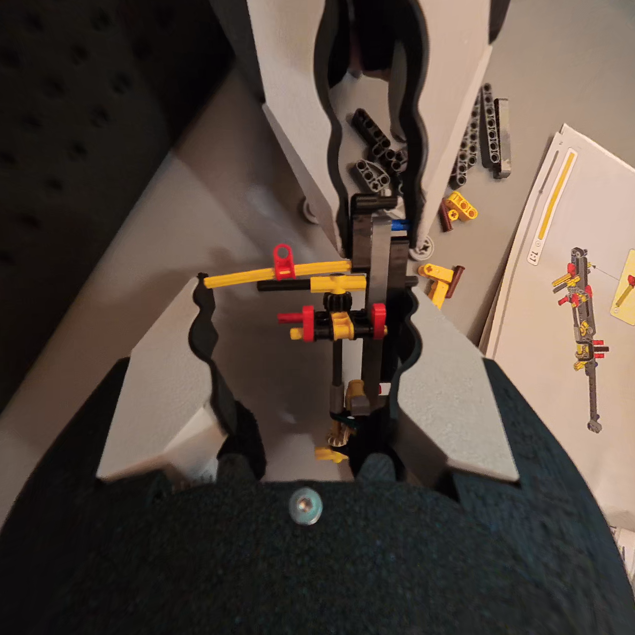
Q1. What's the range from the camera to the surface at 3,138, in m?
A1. About 0.131 m.

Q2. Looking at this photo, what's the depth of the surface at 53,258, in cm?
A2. About 13.9 cm.

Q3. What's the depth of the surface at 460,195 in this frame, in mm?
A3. About 193 mm.

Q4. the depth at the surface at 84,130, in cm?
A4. About 13.8 cm.

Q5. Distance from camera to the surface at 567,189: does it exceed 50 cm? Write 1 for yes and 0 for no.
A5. 0

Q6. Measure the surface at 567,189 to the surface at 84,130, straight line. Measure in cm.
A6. About 31.8 cm.

